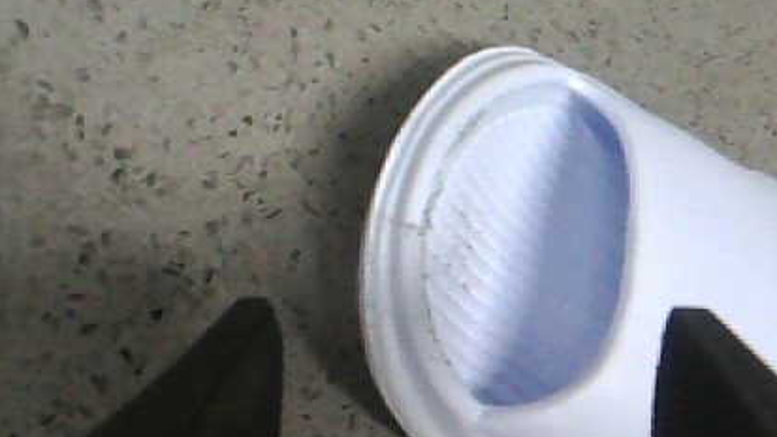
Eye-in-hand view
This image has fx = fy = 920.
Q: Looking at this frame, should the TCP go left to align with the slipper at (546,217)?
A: no
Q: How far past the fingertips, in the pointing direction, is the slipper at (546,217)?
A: About 3 inches along the axis.
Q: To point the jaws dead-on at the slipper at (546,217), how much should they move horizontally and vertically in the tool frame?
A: Move 1 inch right and 1 inch down.
